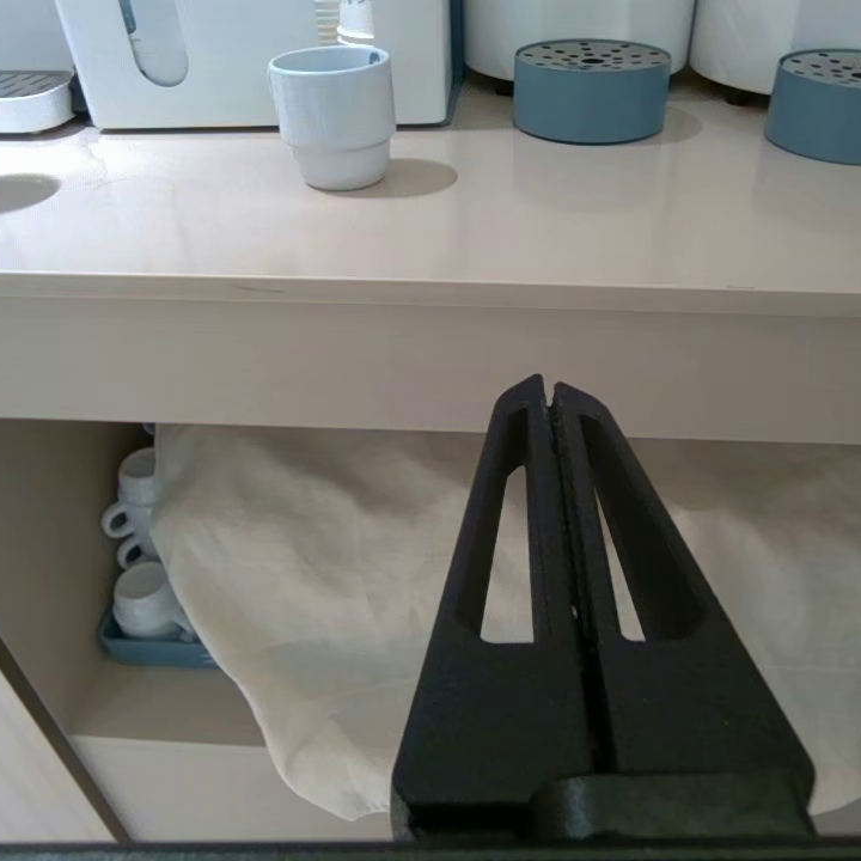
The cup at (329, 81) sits 45.7 centimeters from the camera.
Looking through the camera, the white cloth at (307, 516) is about 72.1 centimeters away.
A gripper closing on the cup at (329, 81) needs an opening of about 7.1 centimeters.
